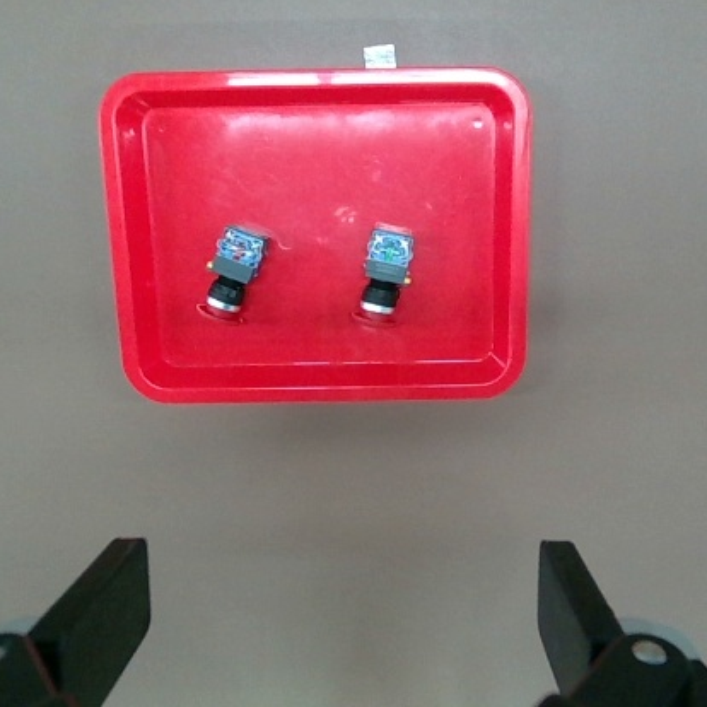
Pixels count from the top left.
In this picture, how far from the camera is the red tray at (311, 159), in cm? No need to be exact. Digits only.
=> 54
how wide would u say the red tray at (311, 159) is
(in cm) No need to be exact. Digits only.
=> 33
